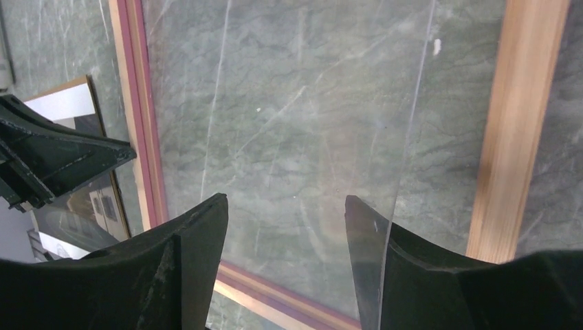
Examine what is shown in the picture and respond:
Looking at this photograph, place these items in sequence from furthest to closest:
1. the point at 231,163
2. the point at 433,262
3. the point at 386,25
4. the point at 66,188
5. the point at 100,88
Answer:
1. the point at 100,88
2. the point at 66,188
3. the point at 231,163
4. the point at 386,25
5. the point at 433,262

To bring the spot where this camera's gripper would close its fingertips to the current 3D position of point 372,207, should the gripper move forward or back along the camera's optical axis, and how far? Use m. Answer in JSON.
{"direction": "forward", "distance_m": 0.048}

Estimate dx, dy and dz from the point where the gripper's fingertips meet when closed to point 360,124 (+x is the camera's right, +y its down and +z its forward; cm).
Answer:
(4.6, -4.4, 4.0)

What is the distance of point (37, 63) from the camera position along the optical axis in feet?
1.49

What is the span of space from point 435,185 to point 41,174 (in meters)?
0.34

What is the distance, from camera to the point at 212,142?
0.890 ft

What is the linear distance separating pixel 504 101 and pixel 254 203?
191 mm

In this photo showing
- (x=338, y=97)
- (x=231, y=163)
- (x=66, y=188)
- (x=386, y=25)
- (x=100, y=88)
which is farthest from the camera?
(x=100, y=88)

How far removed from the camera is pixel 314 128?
20.8 centimetres

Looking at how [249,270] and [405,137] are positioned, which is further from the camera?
[249,270]

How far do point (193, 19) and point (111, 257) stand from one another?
0.23 m

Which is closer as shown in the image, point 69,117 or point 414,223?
point 414,223

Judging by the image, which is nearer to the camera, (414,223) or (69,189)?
(414,223)

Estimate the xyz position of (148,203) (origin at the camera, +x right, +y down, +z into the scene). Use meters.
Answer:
(-0.164, 0.043, 0.326)

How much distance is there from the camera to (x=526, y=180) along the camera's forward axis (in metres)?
0.14

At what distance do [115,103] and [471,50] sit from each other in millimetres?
366

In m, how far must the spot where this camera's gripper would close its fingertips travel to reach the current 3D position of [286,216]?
0.10

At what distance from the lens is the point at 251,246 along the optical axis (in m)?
0.27

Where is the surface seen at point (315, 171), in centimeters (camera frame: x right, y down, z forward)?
(1.4, 0.6, 21.6)

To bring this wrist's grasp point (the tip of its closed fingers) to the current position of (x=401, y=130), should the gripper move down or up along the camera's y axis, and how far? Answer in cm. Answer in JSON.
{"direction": "up", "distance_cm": 3.8}

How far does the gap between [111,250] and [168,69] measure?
242 millimetres

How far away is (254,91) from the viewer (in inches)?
9.10

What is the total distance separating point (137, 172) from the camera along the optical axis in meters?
0.32

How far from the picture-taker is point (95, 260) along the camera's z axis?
6.7 centimetres

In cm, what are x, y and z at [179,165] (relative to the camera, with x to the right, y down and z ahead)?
(-12.2, 0.2, 30.8)

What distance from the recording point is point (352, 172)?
20.0cm

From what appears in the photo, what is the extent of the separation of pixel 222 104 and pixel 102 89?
210 mm
